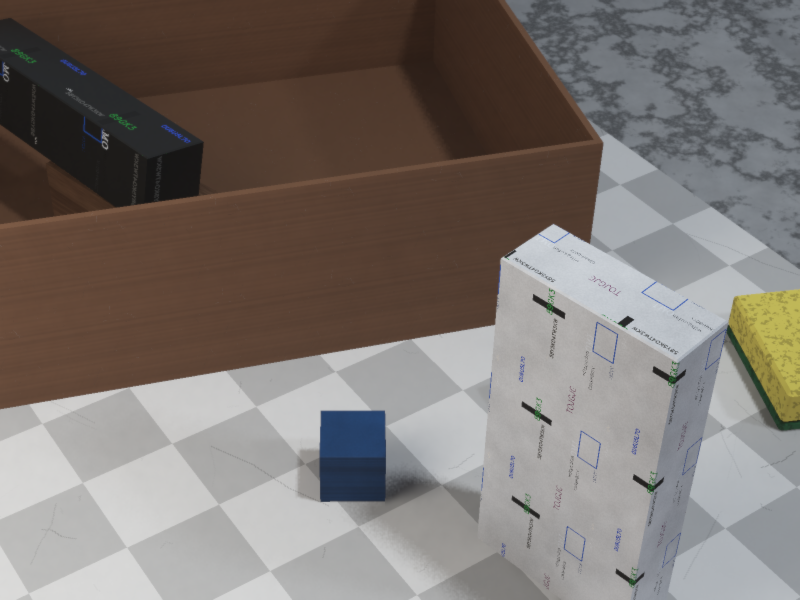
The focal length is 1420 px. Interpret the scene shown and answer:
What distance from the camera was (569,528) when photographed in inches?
25.63

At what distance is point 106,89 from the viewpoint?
850mm

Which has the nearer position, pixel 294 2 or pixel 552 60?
pixel 294 2

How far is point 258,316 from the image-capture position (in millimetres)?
784

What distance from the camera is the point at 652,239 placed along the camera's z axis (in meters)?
0.905

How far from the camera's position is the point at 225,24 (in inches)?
39.29

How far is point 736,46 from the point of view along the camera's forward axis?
101.71 inches

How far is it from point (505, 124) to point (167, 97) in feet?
0.841

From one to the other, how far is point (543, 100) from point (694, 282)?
0.483ft

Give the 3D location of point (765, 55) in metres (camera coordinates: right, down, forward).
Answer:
(0.661, -0.442, 2.561)

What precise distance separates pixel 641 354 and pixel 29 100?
1.490 feet

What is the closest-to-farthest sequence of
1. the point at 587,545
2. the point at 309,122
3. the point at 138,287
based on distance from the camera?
the point at 587,545 < the point at 138,287 < the point at 309,122

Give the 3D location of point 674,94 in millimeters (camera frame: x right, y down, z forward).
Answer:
(475, -356, 2452)

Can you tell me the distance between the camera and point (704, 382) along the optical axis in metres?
0.581

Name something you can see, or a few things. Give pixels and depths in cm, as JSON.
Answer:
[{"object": "block", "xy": [352, 456], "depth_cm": 70.8}]

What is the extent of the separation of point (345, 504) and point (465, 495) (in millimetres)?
62

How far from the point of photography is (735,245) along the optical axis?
90.2cm

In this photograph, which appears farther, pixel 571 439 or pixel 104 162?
pixel 104 162
